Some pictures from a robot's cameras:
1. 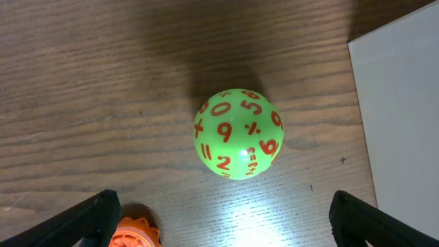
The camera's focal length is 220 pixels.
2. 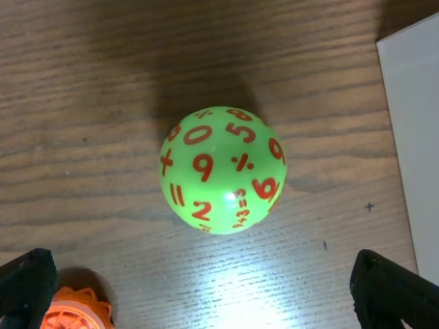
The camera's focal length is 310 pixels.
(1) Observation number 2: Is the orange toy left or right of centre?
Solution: left
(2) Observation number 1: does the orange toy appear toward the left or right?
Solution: left
